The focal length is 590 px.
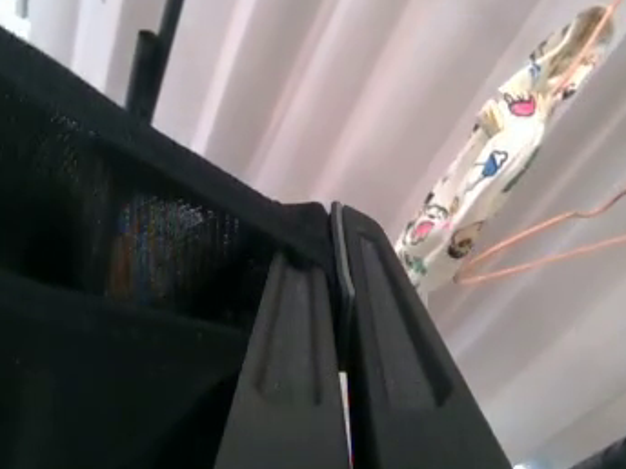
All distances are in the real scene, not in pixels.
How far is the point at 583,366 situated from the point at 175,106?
1.06 meters

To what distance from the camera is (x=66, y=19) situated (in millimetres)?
1562

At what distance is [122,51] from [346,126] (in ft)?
2.16

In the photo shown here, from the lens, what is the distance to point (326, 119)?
48.03 inches

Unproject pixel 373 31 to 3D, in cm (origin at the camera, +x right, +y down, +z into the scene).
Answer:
(11.1, -37.3, 108.7)

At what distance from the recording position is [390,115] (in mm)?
1121

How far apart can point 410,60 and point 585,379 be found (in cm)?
64.7

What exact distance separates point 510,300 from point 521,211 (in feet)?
0.58

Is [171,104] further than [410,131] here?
Yes

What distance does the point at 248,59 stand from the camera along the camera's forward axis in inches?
49.39

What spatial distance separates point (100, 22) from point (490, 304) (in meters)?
1.17

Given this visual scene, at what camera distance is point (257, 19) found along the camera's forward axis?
1201 millimetres

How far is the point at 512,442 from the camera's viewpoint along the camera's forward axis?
1.19 metres

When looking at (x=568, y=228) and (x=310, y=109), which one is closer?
(x=568, y=228)

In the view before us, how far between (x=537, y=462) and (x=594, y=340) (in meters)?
0.30

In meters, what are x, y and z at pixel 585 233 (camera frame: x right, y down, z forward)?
(0.444, -0.001, 0.982)

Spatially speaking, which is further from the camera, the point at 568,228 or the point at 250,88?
the point at 250,88

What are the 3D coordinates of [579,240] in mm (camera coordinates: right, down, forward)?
(439, 11, 991)

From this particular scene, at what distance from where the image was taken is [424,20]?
102.0cm

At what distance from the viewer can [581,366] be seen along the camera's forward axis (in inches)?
41.81

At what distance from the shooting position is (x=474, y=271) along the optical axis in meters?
1.10
